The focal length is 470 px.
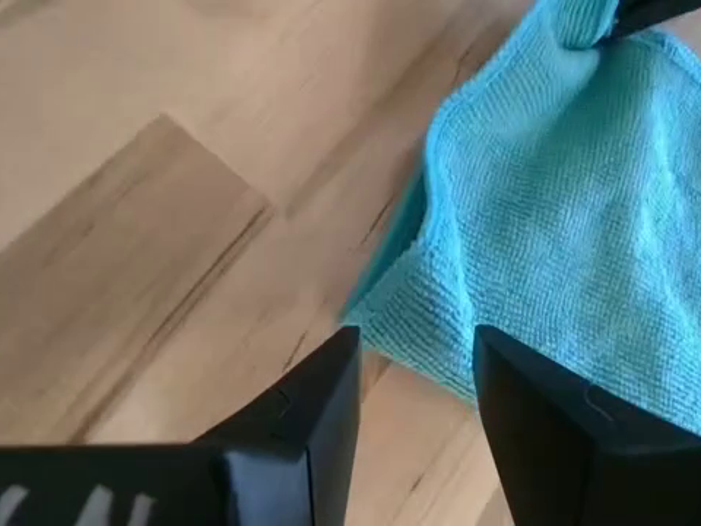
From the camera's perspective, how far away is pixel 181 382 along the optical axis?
109 mm

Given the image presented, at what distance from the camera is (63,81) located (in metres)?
0.117

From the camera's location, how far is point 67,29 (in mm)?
120

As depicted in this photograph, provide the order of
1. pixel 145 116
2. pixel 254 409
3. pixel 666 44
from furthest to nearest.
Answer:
pixel 666 44, pixel 145 116, pixel 254 409

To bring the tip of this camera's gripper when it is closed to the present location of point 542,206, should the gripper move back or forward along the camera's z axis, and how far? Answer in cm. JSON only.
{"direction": "forward", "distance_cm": 3.4}

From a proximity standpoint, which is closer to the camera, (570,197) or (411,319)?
(411,319)

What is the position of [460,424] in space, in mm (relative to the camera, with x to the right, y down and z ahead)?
(29, 43, 123)

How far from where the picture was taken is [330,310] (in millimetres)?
121

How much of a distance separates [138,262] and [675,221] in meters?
0.168

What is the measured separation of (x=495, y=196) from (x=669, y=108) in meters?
0.081

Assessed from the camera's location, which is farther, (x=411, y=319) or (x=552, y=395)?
(x=411, y=319)

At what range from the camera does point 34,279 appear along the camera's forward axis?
0.349ft

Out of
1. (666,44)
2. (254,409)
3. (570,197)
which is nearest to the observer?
(254,409)

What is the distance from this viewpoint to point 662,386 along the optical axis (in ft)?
0.461

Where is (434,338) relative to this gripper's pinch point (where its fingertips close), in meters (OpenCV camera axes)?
(0.006, 0.000, 0.010)

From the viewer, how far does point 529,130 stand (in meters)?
0.150

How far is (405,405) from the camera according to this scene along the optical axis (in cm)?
12.1

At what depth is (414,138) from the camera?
138mm

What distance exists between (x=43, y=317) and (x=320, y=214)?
0.067 meters

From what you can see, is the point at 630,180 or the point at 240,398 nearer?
the point at 240,398

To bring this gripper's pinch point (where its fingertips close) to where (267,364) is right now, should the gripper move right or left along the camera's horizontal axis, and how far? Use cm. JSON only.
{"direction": "left", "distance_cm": 3.5}

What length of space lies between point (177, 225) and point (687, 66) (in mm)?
186

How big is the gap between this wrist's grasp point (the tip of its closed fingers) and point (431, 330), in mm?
11

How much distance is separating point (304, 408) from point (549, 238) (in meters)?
0.103

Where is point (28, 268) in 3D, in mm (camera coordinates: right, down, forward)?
(-71, 1, 107)

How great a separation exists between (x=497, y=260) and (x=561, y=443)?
0.249 ft

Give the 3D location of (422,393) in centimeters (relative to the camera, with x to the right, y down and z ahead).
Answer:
(1.9, 3.4, 12.3)
